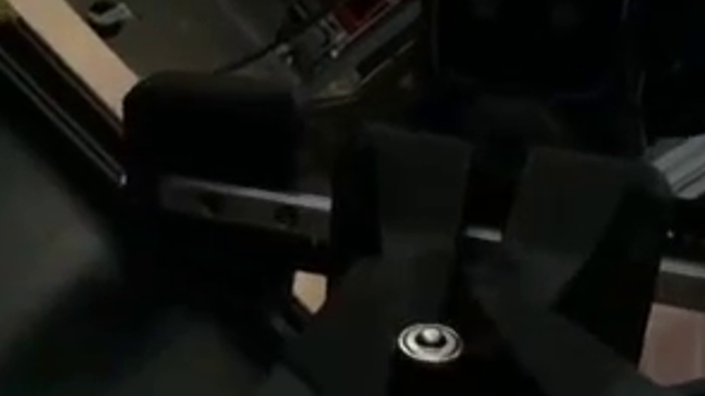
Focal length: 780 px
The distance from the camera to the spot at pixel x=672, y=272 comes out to 17 cm.
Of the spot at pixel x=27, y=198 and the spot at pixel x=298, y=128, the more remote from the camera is the spot at pixel x=27, y=198.
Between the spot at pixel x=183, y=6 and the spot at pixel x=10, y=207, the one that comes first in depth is the spot at pixel x=10, y=207.
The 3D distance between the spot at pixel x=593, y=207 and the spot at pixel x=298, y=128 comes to 7 cm.
